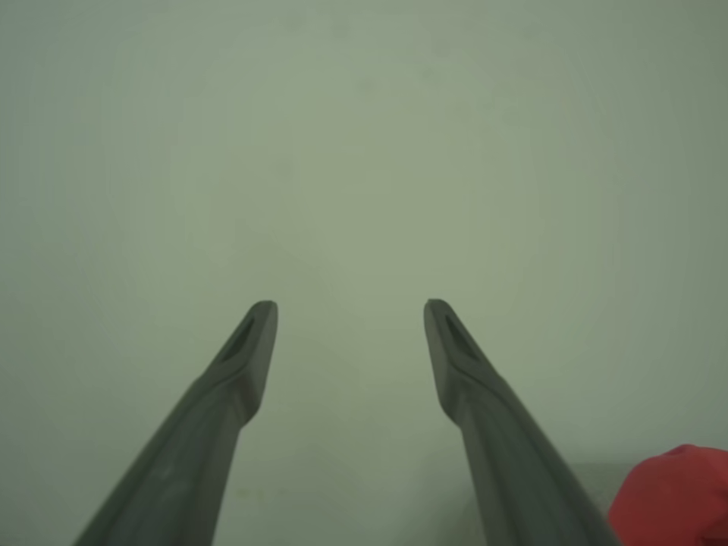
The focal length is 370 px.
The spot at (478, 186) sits 37 cm from the camera.
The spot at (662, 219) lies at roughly 36 cm from the camera.
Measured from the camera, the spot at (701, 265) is 36 cm away.
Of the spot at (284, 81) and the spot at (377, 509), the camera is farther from the spot at (377, 509).
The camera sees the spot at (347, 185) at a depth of 38 cm.
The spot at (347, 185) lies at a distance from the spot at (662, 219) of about 31 cm.
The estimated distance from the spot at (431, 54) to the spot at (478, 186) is 13 cm.
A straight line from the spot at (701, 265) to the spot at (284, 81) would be 44 cm long.
